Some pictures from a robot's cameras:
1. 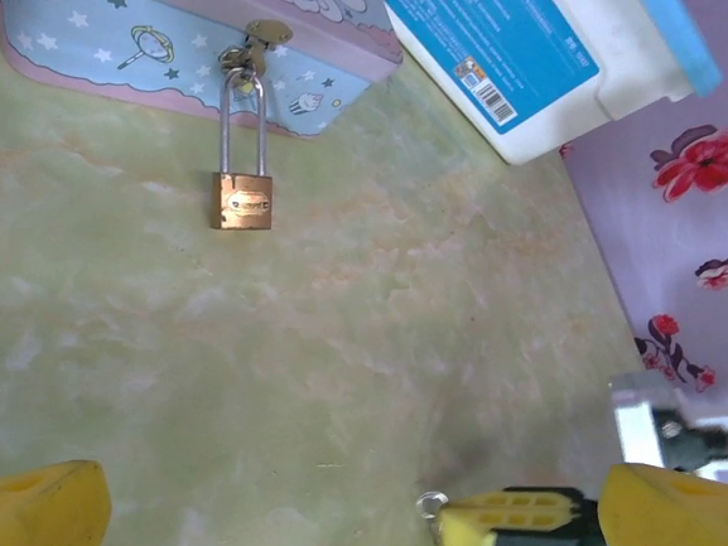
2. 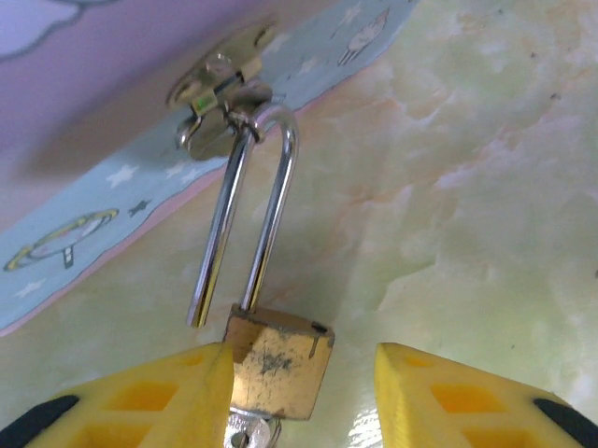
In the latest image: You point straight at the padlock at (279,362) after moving 6mm left and 8mm down.
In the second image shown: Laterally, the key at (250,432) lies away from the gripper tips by 15mm left.
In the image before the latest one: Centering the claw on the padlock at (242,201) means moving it 53mm left and 1mm up.
